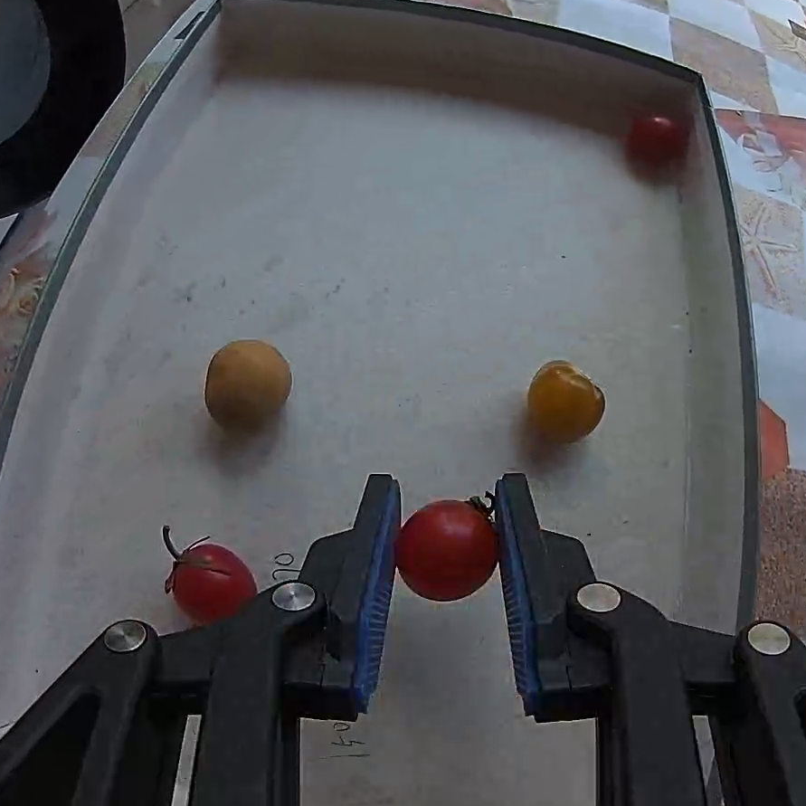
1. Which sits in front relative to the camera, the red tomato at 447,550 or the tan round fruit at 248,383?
The red tomato.
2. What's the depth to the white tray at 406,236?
7 inches.
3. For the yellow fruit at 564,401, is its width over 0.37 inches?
Yes.
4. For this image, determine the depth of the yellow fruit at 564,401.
6 inches.
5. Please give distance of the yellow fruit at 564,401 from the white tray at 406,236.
3 inches.
